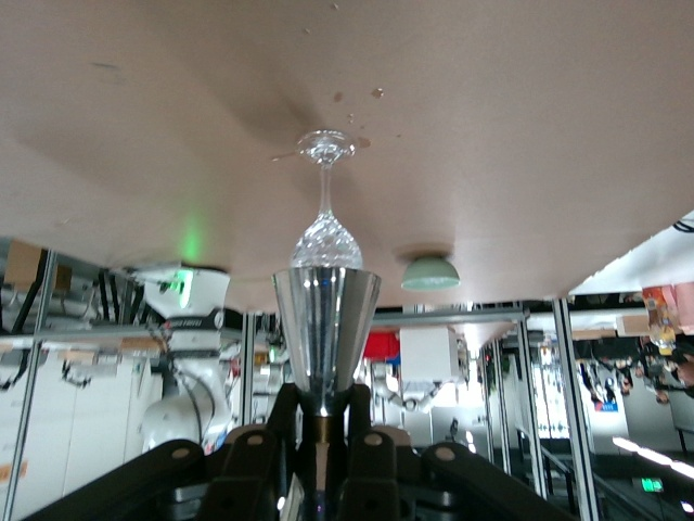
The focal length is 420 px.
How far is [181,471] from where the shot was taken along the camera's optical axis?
10.5cm

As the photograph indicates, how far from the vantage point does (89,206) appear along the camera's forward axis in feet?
2.05

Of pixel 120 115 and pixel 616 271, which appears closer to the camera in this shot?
pixel 120 115

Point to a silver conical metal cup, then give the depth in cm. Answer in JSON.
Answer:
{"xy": [326, 327], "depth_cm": 14.2}

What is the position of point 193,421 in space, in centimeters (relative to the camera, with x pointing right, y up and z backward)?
(-32.4, -32.3, -86.3)

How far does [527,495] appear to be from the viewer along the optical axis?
93 millimetres

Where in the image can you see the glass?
[326, 207]

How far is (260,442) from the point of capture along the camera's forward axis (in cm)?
11.7

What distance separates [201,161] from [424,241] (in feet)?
1.55

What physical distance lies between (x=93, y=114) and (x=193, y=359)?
66.1 centimetres

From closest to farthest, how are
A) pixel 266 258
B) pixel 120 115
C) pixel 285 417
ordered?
pixel 285 417, pixel 120 115, pixel 266 258

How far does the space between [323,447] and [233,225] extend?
62.5 cm

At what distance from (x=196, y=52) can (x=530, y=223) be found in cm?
60.9

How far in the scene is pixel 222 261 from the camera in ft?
3.07

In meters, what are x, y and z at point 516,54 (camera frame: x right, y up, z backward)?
(0.136, 0.172, -0.342)

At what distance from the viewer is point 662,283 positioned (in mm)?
1367

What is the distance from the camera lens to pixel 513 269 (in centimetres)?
108.6

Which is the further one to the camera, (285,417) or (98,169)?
(98,169)

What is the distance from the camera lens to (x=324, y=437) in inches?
5.48
